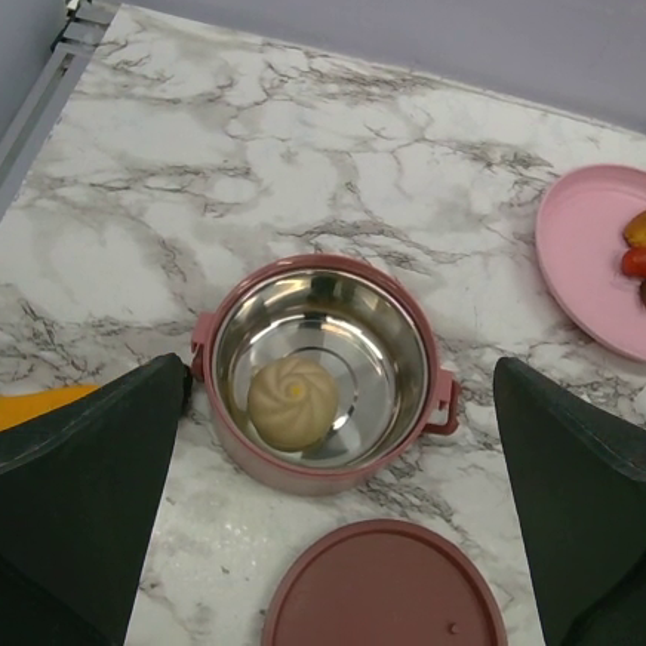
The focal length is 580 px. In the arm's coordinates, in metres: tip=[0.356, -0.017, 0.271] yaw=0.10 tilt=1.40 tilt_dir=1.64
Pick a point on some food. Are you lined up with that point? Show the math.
Food: pixel (294, 394)
Going straight down, the gripper lands at: (272, 526)
Error right in the picture ≈ 0.005 m
Error up in the picture ≈ 0.072 m
Picture right, in the arm's axes = (cos(yaw), sin(yaw)) = (cos(0.10), sin(0.10)) = (0.995, 0.100)
Picture up, in the arm's axes = (-sin(yaw), cos(yaw)) = (-0.100, 0.995)
Move = error right * picture right + error up * picture up = 0.005 * (0.995, 0.100) + 0.072 * (-0.100, 0.995) = (-0.002, 0.072) m
Goal = tip + move = (0.356, -0.017) + (-0.002, 0.072) = (0.354, 0.055) m
Length of the move = sqrt((-0.002)^2 + 0.072^2) = 0.072 m
Lined up (within 0.02 m)? 0.072 >= 0.02, so no
